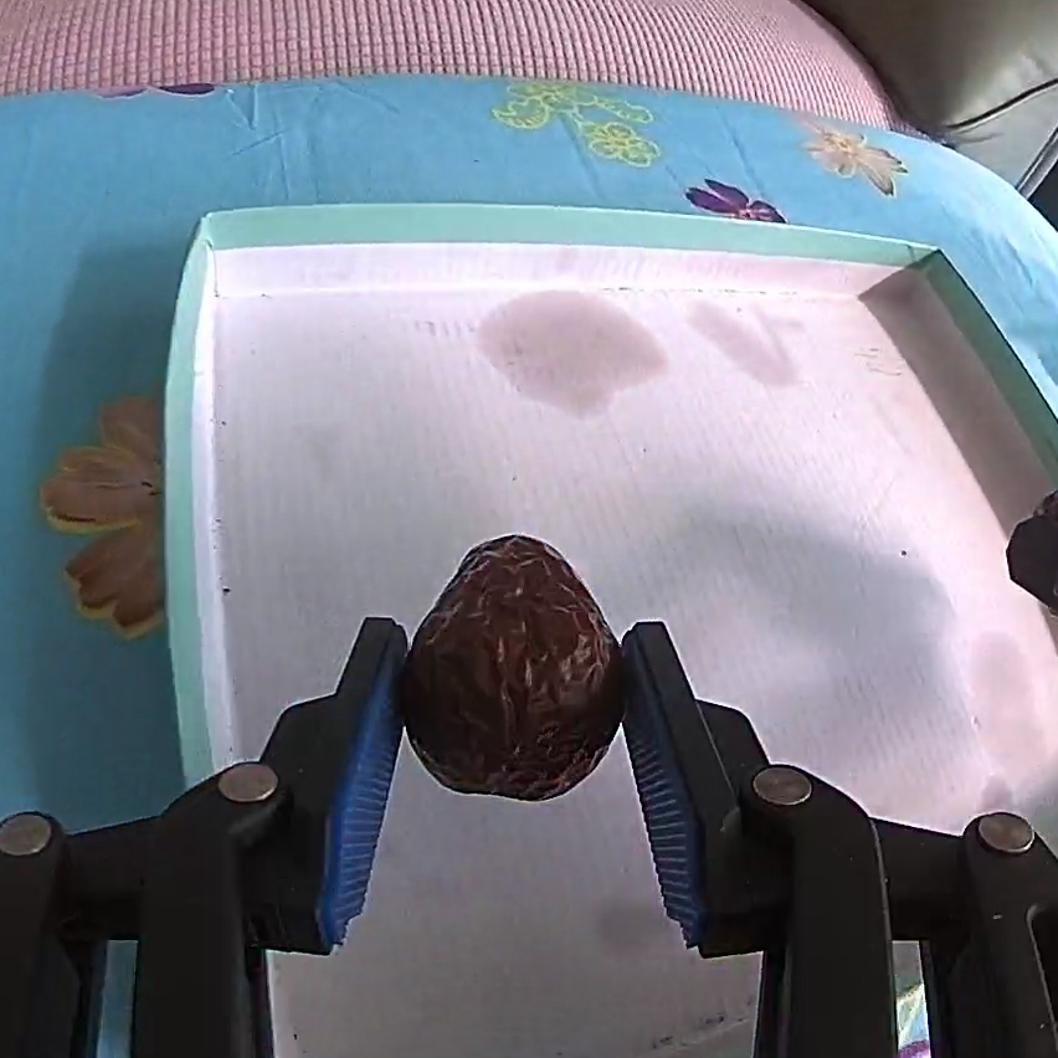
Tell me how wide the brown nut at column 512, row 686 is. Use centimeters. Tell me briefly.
Approximately 3.3 cm.
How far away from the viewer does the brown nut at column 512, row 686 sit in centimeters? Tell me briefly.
Depth: 10.4 cm.
